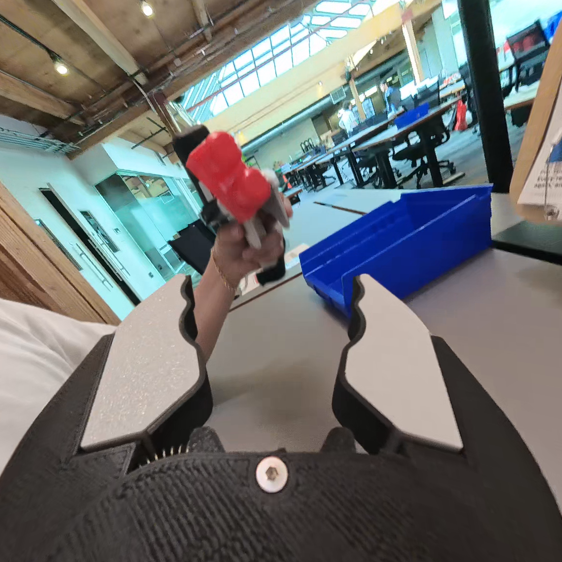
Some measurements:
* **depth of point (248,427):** 0.368 m.
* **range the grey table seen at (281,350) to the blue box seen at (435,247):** 0.312 m.
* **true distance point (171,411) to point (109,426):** 0.014 m.
